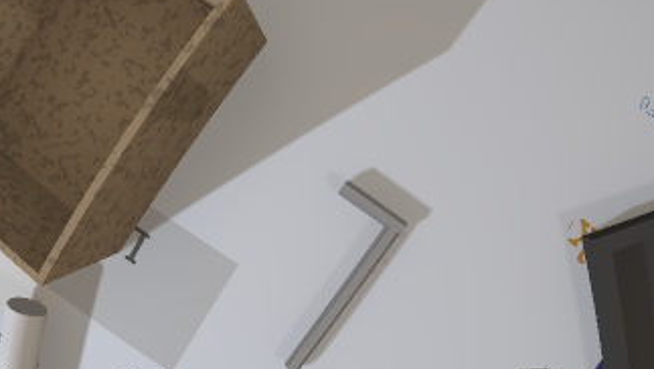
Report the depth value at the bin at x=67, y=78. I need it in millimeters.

Roughly 201 millimeters.

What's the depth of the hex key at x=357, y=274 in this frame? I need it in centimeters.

The camera is 20.1 centimeters from the hex key at x=357, y=274.

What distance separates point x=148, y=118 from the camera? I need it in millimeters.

Roughly 143 millimeters from the viewpoint.

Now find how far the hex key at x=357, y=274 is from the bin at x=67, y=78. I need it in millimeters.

About 138 millimeters.

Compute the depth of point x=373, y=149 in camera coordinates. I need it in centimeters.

Estimated at 20.5 centimeters.

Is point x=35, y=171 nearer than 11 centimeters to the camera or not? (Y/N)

N.

